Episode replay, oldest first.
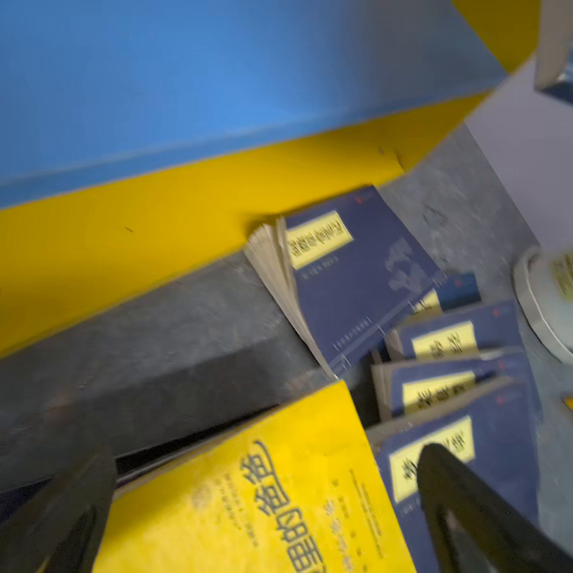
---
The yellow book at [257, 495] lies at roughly 16.2 centimeters from the camera.
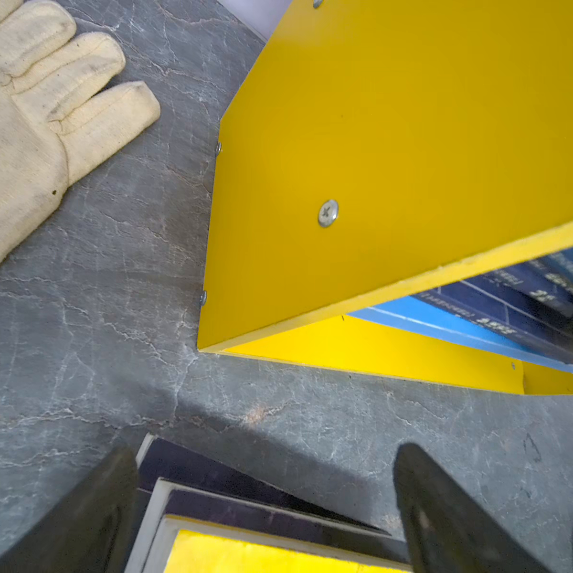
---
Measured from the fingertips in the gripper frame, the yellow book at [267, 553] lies 0.5 centimeters right, 8.2 centimeters down and 1.8 centimeters forward.
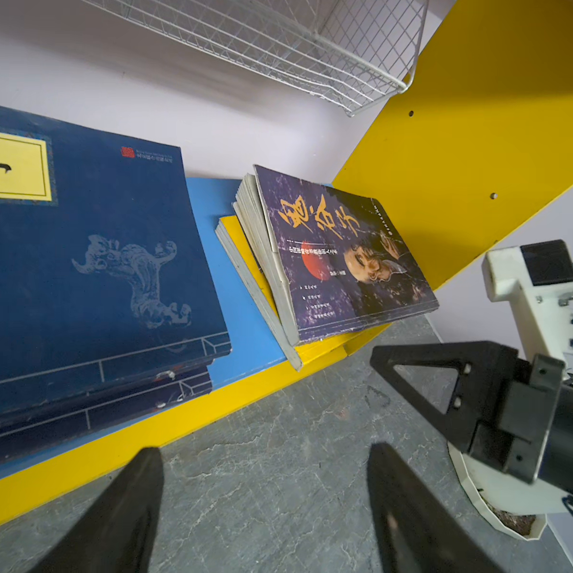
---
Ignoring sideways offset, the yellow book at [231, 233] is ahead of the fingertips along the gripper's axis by 22.3 centimeters.
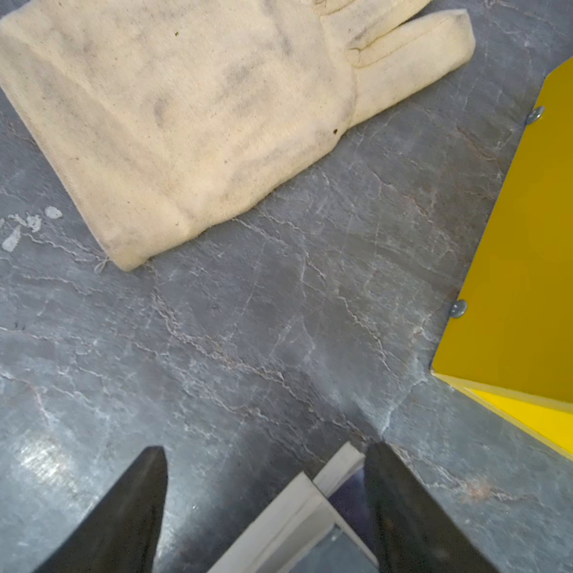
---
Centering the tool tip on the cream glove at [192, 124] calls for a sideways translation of 3.2 centimeters left.
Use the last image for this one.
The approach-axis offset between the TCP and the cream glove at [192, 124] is 11.7 centimeters.
